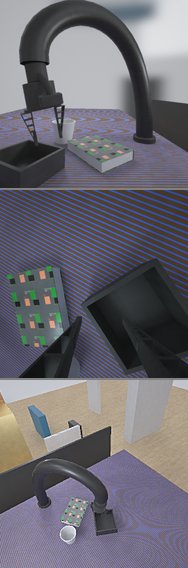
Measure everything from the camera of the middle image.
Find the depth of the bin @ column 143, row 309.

6.0 in

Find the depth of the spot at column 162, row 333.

5.4 in

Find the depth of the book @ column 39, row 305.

6.7 in

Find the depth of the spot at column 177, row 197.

5.0 in

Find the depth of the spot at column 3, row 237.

8.1 in

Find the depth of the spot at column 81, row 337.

7.5 in

